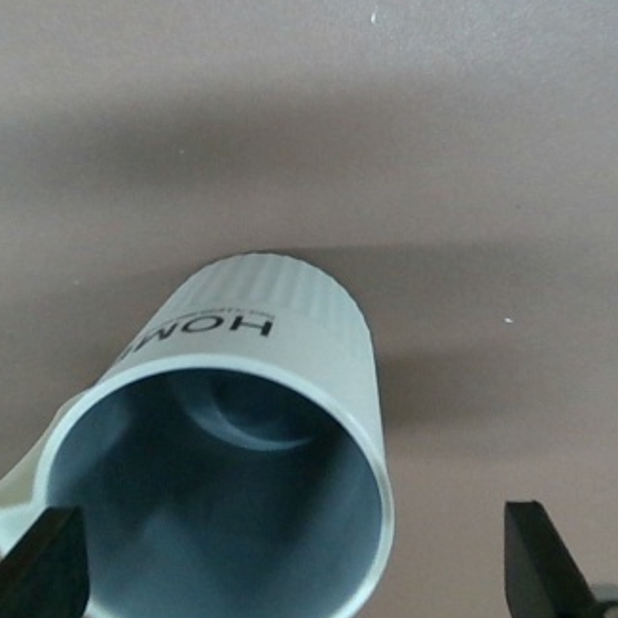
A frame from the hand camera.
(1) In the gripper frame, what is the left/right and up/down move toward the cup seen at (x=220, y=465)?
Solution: Left by 3.1 centimetres and down by 2.4 centimetres
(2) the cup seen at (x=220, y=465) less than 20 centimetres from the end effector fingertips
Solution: Yes
